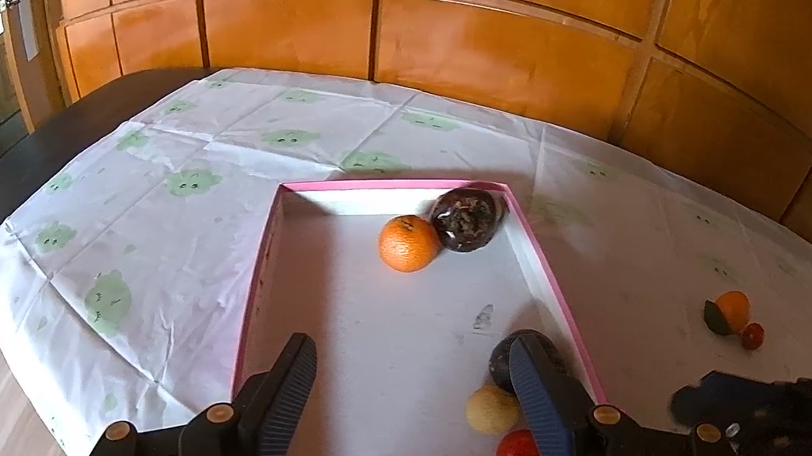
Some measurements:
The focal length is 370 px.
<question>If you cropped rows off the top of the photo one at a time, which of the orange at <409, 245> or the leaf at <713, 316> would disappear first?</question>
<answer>the orange</answer>
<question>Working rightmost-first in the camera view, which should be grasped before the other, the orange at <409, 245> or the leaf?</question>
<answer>the leaf</answer>
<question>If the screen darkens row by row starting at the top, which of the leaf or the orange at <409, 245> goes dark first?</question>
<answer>the orange</answer>
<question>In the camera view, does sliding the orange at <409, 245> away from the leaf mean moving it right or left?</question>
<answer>left</answer>
